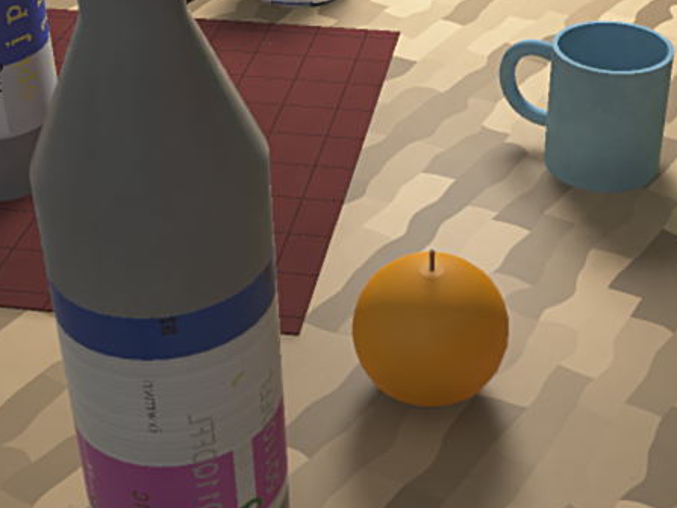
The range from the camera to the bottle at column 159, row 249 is 0.380 m.
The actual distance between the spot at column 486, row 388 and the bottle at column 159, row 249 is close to 0.250 m.
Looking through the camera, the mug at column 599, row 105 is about 0.691 m away.
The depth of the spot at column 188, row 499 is 0.442 m.
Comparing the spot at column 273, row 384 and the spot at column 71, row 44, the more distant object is the spot at column 273, row 384.
